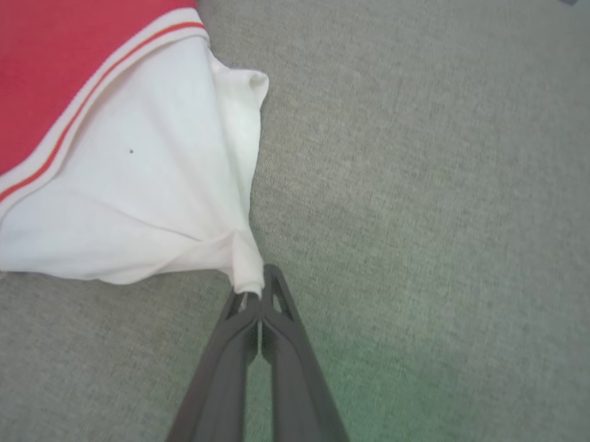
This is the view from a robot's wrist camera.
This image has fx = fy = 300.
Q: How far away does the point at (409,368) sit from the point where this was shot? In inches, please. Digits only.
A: 4.9
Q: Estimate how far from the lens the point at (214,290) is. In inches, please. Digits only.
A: 4.8
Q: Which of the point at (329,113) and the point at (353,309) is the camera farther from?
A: point at (329,113)
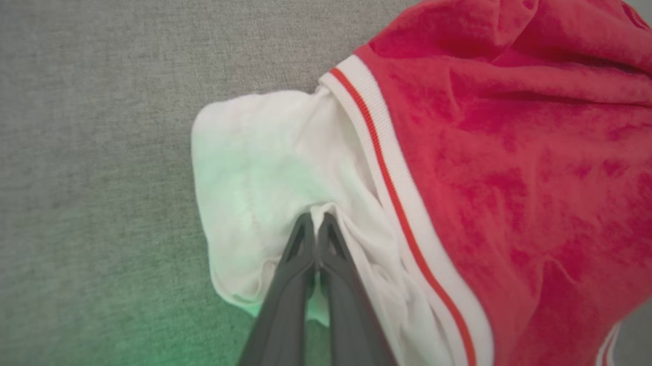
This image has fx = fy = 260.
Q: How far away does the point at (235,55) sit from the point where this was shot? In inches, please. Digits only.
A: 4.3
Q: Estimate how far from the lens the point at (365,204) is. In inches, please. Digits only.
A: 3.9
